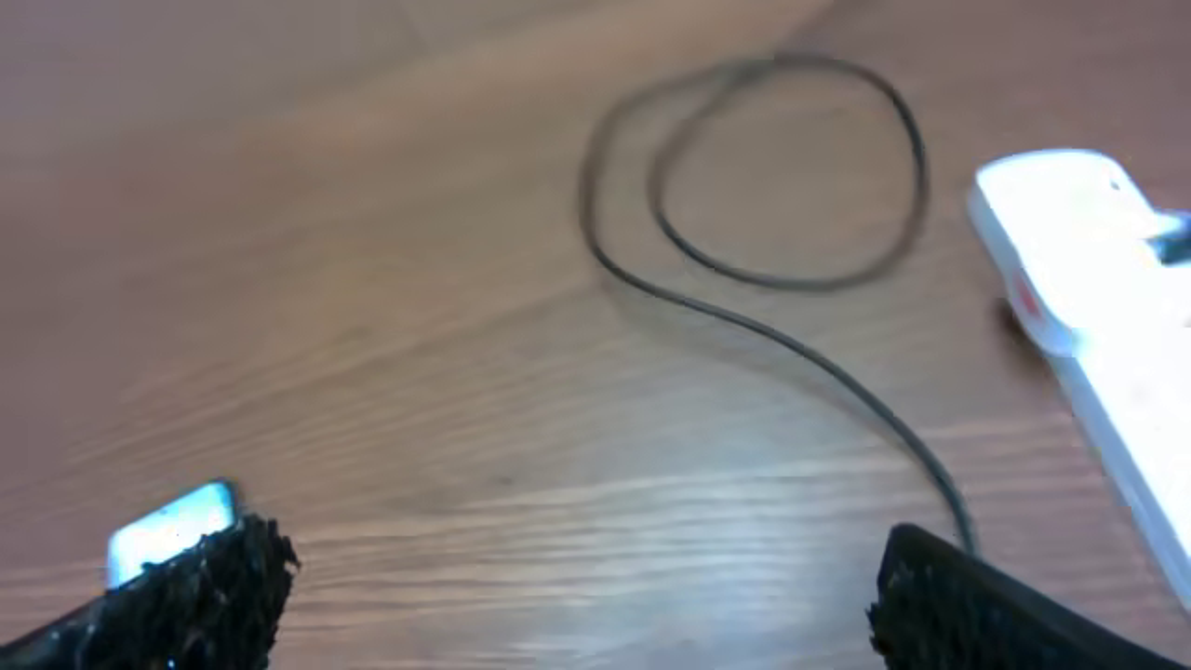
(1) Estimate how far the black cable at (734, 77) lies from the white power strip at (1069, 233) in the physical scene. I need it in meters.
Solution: approximately 0.222 m
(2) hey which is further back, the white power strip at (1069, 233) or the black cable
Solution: the black cable
